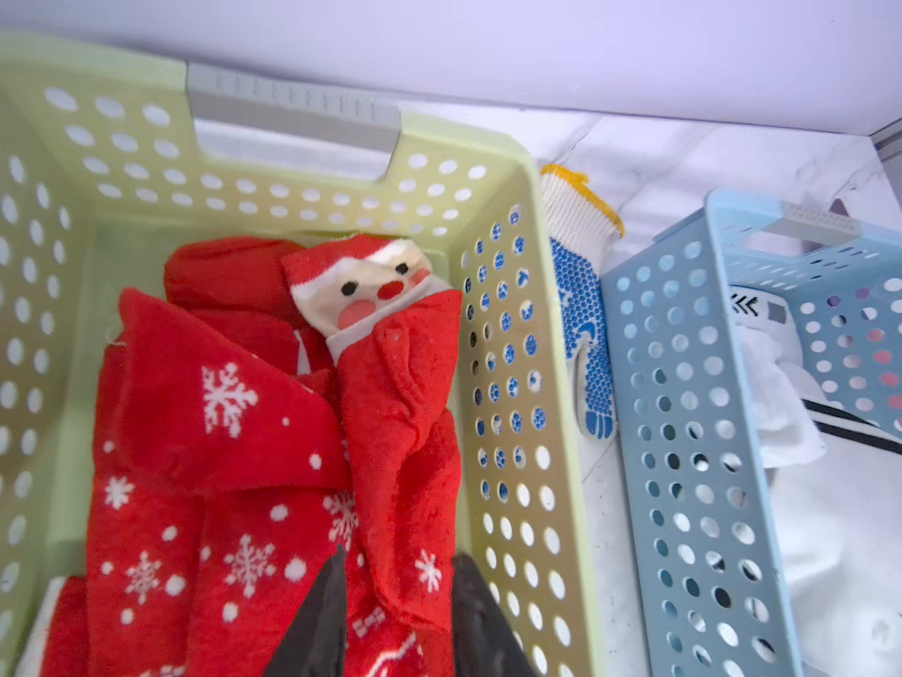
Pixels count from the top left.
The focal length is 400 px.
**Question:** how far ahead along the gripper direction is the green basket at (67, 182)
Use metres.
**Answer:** 0.120 metres

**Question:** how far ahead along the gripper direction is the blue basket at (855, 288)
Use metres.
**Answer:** 0.221 metres

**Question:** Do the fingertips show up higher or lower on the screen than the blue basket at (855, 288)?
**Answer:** lower

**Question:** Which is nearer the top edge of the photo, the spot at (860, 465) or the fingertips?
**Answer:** the spot at (860, 465)

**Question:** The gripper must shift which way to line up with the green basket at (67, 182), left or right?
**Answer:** left

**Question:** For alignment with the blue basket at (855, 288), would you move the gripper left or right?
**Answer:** right

